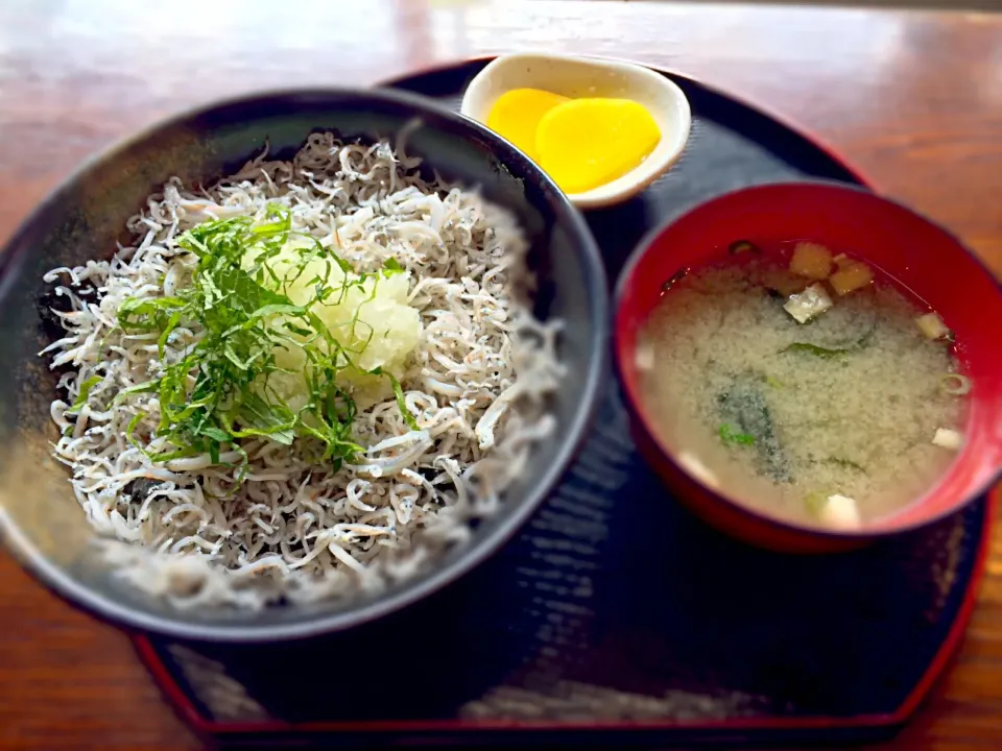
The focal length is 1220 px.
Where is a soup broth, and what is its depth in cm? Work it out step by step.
Pixel: (801, 392)
Edges: (641, 336), (954, 445)
Apparent size = sqrt((954 - 641)^2 + (445 - 336)^2) = 331 px
True size: about 10.5 cm
Distance = focal length * true size / apparent size = 1220 * 10.5 / 331 = 38.7 cm
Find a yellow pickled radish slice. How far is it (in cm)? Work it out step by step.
Pixel: (594, 141)
Edges: (540, 155), (657, 124)
Apparent size = sqrt((657 - 540)^2 + (155 - 124)^2) = 121 px
True size: about 4.2 cm
Distance = focal length * true size / apparent size = 1220 * 4.2 / 121 = 42.3 cm
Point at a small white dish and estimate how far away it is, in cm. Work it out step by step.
Pixel: (593, 87)
Edges: (484, 68), (685, 143)
Apparent size = sqrt((685 - 484)^2 + (143 - 68)^2) = 215 px
True size: about 7.6 cm
Distance = focal length * true size / apparent size = 1220 * 7.6 / 215 = 43.1 cm
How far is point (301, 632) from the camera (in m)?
0.31
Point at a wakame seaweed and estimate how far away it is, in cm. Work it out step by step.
Pixel: (755, 425)
Edges: (732, 383), (786, 481)
Apparent size = sqrt((786 - 732)^2 + (481 - 383)^2) = 112 px
True size: about 3.5 cm
Distance = focal length * true size / apparent size = 1220 * 3.5 / 112 = 38.1 cm
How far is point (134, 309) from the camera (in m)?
0.37
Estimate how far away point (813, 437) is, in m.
0.38
